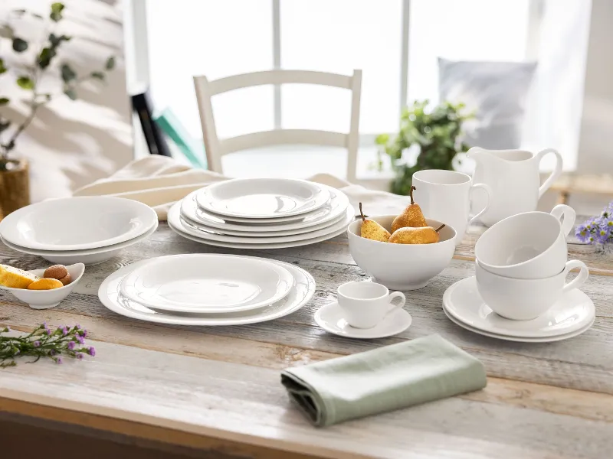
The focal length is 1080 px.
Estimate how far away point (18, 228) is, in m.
1.66
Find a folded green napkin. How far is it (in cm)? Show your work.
Pixel: (382, 380)
Edge pixels: (290, 395), (482, 363)
Span in the image = sqrt((482 - 290)^2 + (395 - 363)^2) = 195 px
Actual span ≈ 22.4 cm
Distance from the camera = focal length * actual span / span in the image = 1080 * 22.4 / 195 = 124.1 cm
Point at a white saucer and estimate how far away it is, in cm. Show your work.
Pixel: (501, 327)
Edge pixels: (444, 307), (591, 320)
Span in the image = sqrt((591 - 444)^2 + (320 - 307)^2) = 148 px
Actual span ≈ 19.2 cm
Distance from the camera = focal length * actual span / span in the image = 1080 * 19.2 / 148 = 140.1 cm
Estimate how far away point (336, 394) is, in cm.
120.3
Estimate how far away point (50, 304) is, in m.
1.48
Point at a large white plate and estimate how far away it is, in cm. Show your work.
Pixel: (204, 320)
Edge pixels: (103, 303), (308, 301)
Span in the image = sqrt((308 - 103)^2 + (303 - 301)^2) = 205 px
Actual span ≈ 27.4 cm
Distance from the camera = focal length * actual span / span in the image = 1080 * 27.4 / 205 = 144.4 cm
